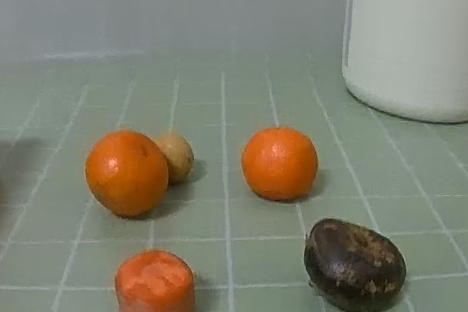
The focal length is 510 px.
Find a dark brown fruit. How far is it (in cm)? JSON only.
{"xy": [355, 267], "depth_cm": 18.4}
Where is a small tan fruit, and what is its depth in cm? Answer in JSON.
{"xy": [177, 150], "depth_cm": 26.7}
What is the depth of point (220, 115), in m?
0.354
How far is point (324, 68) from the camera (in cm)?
44.7
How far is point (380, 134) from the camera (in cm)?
33.8
